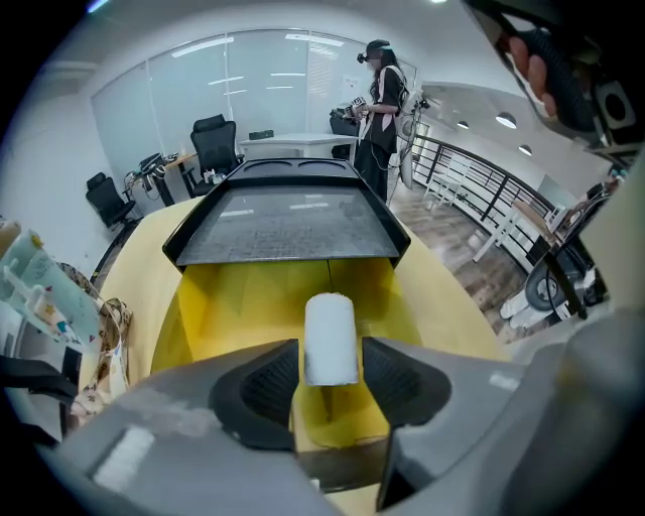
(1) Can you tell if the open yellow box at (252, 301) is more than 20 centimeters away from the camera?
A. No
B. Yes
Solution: A
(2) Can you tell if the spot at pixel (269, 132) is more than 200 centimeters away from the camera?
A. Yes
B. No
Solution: B
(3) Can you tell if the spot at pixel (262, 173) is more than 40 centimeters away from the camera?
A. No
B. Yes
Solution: A
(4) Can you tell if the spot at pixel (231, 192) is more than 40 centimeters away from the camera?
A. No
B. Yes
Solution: A
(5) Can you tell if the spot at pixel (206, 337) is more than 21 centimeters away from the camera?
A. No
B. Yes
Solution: A
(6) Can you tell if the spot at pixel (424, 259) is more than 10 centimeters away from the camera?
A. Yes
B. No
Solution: A
